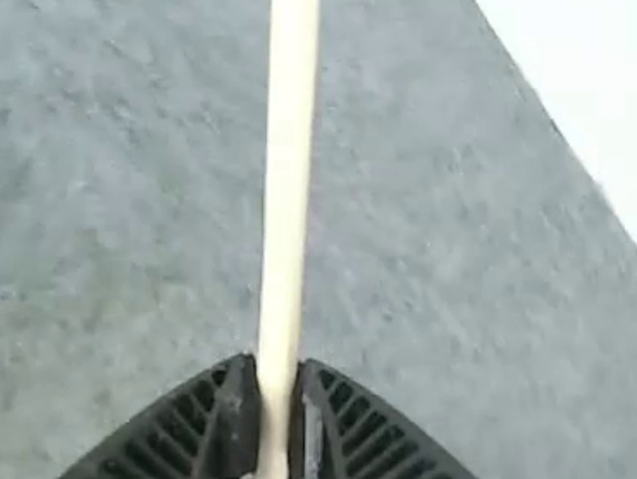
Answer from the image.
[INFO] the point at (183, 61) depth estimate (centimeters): 45.3
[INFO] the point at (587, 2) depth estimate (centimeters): 49.8
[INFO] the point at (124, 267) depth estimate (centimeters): 38.7
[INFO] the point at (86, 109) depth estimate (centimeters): 41.9
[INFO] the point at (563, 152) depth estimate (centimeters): 53.9
